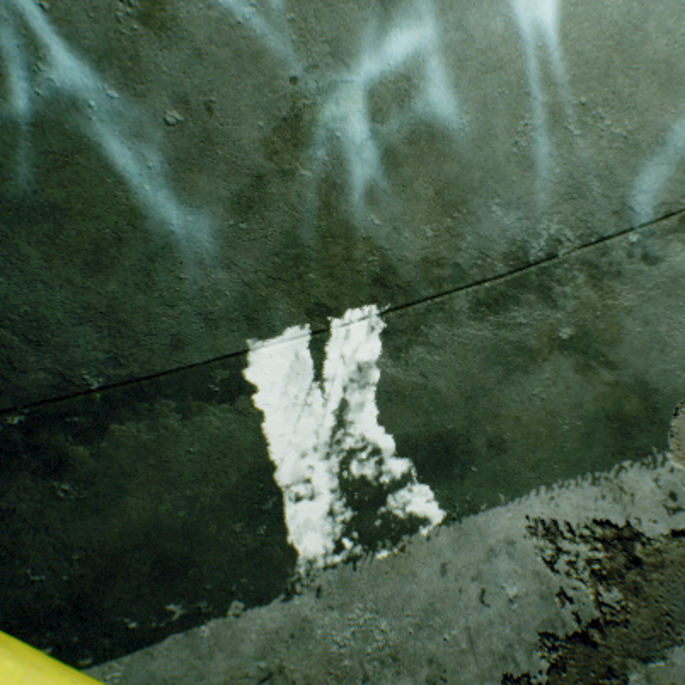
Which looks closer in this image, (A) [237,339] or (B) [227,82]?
(B) [227,82]

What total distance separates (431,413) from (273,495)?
73cm

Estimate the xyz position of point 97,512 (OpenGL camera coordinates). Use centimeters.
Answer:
(-91, -64, -227)

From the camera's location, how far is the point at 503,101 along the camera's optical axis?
2.09 m

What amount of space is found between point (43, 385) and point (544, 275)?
6.72 ft

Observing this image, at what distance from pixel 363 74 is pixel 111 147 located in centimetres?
99

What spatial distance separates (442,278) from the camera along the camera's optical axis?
2.30 meters

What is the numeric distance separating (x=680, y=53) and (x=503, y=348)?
52.4 inches

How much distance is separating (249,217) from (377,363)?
802mm

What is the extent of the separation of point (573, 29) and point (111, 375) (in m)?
2.26

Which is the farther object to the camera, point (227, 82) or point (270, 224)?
point (270, 224)

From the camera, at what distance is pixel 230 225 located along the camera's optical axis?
2.28 m

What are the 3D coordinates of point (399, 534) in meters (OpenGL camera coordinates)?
(0.25, -0.78, -2.26)

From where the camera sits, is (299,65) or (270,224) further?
(270,224)

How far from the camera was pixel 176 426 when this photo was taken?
233 cm

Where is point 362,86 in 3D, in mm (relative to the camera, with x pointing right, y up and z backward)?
(86, 1007, -2106)

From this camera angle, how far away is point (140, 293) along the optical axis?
7.57 ft

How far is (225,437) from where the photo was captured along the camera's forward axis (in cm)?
233

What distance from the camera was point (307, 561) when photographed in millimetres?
2248

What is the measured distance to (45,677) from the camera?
53.5 inches

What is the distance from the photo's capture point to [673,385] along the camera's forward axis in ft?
6.78
